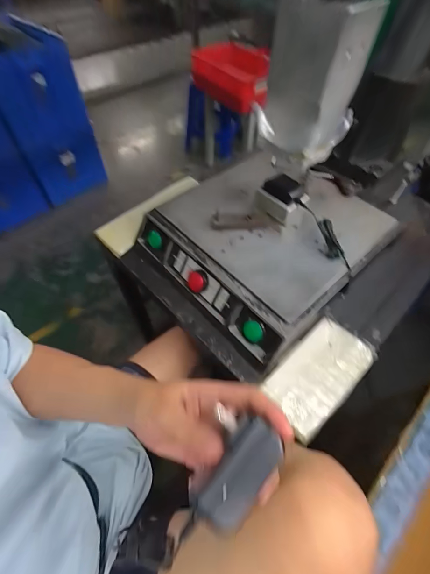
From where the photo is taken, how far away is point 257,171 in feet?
1.902

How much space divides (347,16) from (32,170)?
1.693 metres

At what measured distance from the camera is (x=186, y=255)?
1.781 ft

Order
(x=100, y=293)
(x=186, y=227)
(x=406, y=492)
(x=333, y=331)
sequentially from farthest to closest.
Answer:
1. (x=100, y=293)
2. (x=186, y=227)
3. (x=333, y=331)
4. (x=406, y=492)

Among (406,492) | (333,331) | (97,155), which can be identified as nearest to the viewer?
(406,492)

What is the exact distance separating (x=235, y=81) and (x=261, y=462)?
139.1cm

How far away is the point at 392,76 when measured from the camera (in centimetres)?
49.0

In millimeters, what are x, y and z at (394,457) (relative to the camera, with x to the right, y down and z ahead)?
(216, 205, 333)

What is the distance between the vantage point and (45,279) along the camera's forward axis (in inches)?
53.60

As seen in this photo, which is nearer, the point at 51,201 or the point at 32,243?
the point at 32,243

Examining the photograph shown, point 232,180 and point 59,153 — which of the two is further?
point 59,153

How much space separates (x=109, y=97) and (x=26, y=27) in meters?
0.995

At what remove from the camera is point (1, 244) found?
54.76 inches

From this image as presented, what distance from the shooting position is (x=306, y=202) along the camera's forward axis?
517 millimetres

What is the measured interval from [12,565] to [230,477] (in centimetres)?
19.7

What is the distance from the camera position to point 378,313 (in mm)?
535

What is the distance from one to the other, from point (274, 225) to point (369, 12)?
0.305 meters

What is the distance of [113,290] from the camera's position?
1341 mm

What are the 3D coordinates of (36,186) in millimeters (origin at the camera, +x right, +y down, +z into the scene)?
(-995, -559, 1575)

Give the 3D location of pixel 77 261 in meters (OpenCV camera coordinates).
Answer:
(-0.701, -0.128, 1.435)

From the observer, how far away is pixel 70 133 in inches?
60.81

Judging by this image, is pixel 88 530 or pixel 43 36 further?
pixel 43 36

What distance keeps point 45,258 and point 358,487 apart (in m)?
1.549
